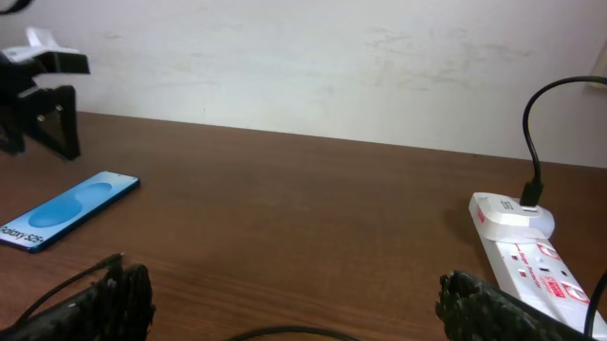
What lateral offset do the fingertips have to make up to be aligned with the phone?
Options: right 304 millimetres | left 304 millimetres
left 304 millimetres
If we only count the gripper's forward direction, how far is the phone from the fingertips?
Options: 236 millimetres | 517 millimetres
236 millimetres
